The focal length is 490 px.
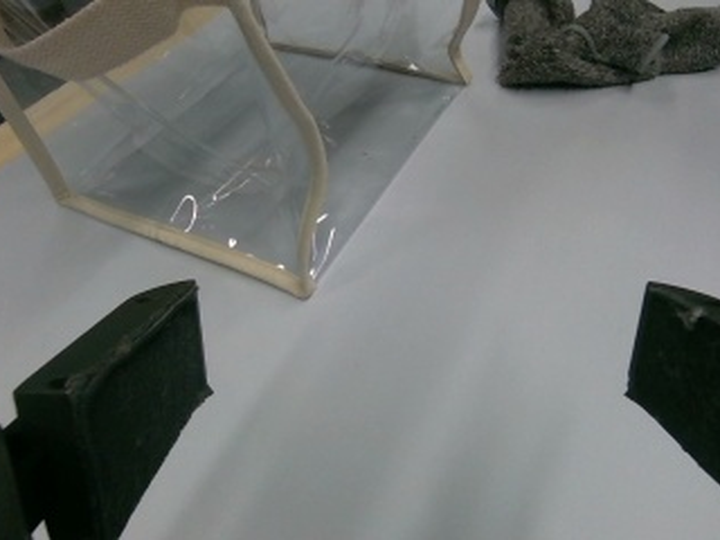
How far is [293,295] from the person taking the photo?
28.0 cm

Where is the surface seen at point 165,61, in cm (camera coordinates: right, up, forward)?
(-18.2, 19.4, 45.9)

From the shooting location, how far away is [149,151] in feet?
1.23

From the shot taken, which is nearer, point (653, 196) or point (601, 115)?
point (653, 196)

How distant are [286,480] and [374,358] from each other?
0.07 m

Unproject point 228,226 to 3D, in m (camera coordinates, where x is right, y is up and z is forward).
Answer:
(-0.085, 0.028, 0.318)

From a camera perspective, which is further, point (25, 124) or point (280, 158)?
point (280, 158)

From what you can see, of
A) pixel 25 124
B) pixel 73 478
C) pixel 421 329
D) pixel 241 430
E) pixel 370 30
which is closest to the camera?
pixel 73 478

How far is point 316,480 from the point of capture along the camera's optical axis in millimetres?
214

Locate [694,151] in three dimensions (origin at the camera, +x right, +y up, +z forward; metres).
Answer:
(0.231, 0.082, 0.329)

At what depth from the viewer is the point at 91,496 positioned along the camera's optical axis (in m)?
0.06

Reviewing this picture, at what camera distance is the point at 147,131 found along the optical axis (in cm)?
39.2

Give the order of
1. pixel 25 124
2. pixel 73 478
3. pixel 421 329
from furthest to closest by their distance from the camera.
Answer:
pixel 25 124 > pixel 421 329 > pixel 73 478

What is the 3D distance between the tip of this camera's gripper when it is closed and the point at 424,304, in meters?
0.16

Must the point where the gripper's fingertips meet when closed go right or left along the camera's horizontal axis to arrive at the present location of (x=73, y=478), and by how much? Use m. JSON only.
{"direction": "left", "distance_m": 0.050}

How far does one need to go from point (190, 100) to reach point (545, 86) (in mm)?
295

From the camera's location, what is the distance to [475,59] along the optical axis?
0.42 meters

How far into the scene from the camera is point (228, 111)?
400 mm

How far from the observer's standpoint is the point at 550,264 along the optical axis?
10.99 inches

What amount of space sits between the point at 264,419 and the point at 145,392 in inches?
6.65

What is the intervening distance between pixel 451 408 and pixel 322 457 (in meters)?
0.06

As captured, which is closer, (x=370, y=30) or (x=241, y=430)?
(x=241, y=430)

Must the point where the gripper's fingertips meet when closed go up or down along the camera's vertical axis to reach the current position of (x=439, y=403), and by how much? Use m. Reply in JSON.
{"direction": "down", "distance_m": 0.056}

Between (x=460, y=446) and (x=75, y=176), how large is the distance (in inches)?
12.93

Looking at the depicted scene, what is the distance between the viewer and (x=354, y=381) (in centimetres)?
24.4

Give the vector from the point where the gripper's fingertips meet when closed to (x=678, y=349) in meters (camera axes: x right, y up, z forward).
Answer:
(0.037, -0.005, -0.038)
